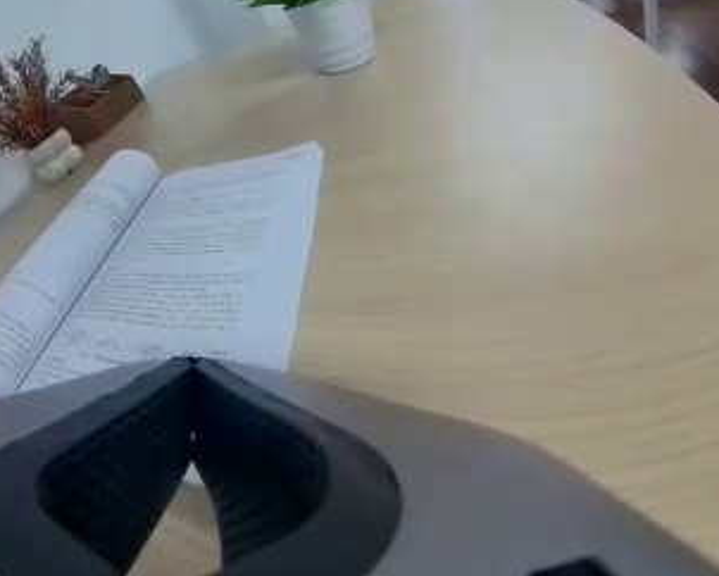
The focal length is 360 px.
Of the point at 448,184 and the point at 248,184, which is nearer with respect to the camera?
the point at 448,184

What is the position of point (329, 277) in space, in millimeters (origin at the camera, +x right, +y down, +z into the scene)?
(-16, -6, 210)

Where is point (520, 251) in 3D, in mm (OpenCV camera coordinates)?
(81, -15, 193)

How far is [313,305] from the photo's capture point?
0.657 ft

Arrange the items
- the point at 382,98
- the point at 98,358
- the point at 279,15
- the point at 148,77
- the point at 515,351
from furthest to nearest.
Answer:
the point at 279,15
the point at 148,77
the point at 382,98
the point at 98,358
the point at 515,351

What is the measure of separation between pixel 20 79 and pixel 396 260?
0.637 meters

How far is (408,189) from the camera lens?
0.239 m

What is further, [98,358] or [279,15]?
[279,15]

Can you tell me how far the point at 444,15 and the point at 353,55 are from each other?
0.538ft

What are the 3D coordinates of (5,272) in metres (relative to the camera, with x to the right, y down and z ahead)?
(-0.422, 0.011, 0.307)

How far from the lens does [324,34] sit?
1.161 feet

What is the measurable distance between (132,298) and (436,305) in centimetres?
19.1

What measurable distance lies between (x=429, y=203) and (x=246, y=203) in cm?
13.5

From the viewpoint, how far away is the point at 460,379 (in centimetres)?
16.3

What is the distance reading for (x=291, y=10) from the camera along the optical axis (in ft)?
1.088

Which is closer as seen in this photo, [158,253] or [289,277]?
[289,277]

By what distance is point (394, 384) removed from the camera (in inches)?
6.61

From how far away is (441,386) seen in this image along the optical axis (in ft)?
0.535

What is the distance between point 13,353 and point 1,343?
0.44 inches

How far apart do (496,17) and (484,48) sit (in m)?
0.095

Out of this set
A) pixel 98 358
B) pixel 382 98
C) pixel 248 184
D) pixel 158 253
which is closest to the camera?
pixel 98 358

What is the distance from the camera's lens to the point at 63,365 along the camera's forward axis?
0.616 feet

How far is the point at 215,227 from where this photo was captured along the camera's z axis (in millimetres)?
253
